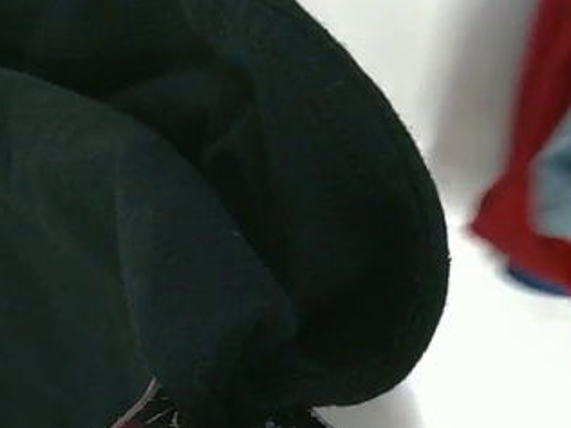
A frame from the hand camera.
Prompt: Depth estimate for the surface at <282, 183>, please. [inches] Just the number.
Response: 5.9

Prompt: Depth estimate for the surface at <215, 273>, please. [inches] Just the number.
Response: 4.8

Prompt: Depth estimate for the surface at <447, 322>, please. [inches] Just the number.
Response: 10.9

